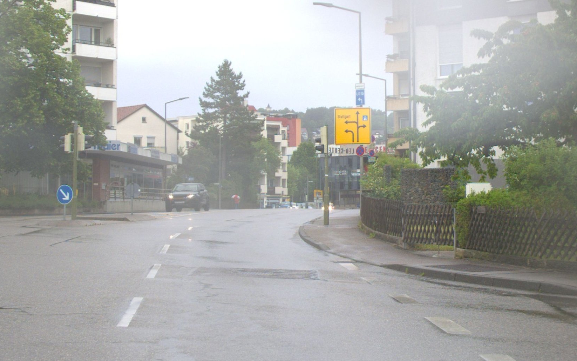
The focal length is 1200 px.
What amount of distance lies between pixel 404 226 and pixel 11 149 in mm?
38791

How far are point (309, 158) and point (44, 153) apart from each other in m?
19.8

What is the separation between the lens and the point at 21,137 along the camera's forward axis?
62534 mm

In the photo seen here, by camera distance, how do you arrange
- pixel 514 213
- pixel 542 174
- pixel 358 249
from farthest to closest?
pixel 358 249 > pixel 542 174 > pixel 514 213

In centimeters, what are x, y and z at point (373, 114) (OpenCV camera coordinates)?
(345, -266, 4851)

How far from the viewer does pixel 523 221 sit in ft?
68.2

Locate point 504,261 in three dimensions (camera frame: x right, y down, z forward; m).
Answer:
(3.74, 1.39, 20.73)

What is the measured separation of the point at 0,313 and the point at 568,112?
1643 cm

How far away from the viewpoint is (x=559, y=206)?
71.1 ft

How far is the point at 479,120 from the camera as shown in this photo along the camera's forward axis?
90.9ft

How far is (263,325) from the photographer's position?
1253 cm

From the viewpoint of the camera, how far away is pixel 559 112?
26.4 m

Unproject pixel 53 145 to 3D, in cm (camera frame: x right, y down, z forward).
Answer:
(-1221, -181, 6243)

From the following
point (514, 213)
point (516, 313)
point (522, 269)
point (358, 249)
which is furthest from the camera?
point (358, 249)

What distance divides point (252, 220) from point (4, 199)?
16.0 meters

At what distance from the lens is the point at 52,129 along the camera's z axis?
6149 cm

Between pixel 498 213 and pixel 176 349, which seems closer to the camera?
pixel 176 349

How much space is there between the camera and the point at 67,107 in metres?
61.6

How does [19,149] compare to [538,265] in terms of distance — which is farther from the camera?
[19,149]

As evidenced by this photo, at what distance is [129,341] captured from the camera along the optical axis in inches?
429

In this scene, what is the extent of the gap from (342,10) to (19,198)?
20.7 meters

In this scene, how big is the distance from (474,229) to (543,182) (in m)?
1.60

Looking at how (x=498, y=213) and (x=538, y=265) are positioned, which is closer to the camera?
(x=538, y=265)
